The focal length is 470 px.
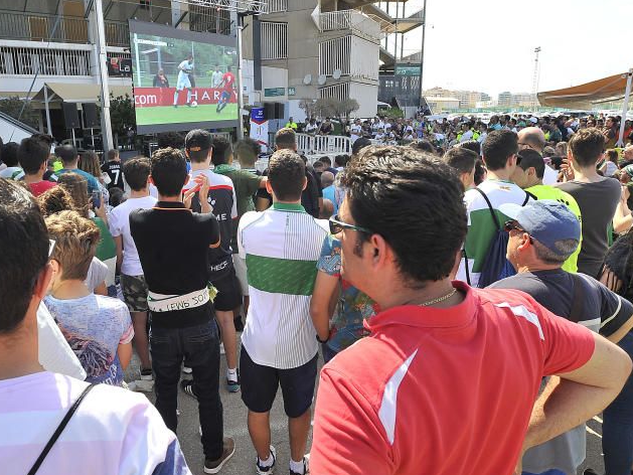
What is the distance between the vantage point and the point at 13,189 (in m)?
0.95

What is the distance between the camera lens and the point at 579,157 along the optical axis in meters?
3.73

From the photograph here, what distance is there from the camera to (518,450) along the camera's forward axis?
1301 millimetres

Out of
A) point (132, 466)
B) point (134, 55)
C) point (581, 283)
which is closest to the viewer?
point (132, 466)

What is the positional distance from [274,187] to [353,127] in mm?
17922

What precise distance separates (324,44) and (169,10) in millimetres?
8882

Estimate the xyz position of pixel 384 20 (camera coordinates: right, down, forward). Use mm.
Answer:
(4639, -15253, 34051)

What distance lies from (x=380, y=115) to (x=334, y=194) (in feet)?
83.5

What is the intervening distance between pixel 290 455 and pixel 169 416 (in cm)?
84

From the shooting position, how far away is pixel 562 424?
1.51 metres

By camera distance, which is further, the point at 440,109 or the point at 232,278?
the point at 440,109

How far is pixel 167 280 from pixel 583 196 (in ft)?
9.79

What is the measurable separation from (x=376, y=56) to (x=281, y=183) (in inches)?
1148

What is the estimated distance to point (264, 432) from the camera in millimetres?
2797

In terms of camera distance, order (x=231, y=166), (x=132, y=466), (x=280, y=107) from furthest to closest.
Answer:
(x=280, y=107) > (x=231, y=166) > (x=132, y=466)

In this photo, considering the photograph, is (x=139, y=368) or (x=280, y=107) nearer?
(x=139, y=368)

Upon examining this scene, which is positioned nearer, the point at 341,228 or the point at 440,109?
the point at 341,228

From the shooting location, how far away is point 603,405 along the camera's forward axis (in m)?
1.53

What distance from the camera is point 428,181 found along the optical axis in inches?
47.6

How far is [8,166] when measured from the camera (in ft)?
17.3

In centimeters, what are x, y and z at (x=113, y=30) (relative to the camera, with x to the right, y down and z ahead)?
(-828, -838, 1844)

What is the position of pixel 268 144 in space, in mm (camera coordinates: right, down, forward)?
(-1848, -3430, 17327)

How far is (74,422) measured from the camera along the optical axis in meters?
0.82
